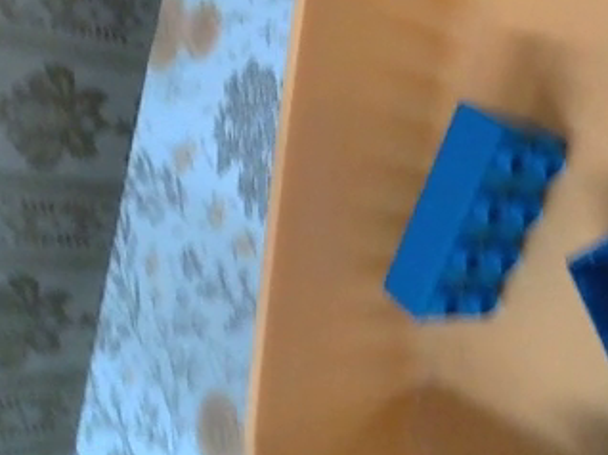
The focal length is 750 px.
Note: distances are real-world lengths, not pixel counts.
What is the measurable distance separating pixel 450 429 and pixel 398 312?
42mm

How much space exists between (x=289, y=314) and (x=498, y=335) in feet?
0.218

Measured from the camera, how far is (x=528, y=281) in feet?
0.738

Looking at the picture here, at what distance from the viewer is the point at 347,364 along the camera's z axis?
24.4 centimetres

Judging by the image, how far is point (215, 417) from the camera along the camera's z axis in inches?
14.47

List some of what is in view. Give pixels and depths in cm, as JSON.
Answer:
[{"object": "orange tub", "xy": [352, 144], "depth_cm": 23.4}]

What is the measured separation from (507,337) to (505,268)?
2.3 cm

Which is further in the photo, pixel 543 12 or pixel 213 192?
pixel 213 192

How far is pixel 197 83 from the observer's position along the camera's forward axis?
39.5 cm

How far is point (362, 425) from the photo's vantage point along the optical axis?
9.75 inches

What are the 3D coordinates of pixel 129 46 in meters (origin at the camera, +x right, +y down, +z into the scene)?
(-0.116, -0.121, 0.516)

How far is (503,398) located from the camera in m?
0.230

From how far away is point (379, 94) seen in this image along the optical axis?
23.7 cm

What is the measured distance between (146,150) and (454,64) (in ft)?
0.772

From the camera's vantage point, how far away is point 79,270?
21.37 inches

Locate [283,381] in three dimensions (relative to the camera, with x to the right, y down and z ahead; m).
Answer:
(-0.006, 0.047, 0.230)

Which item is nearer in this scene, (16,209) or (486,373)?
(486,373)

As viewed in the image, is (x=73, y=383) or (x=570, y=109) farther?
(x=73, y=383)
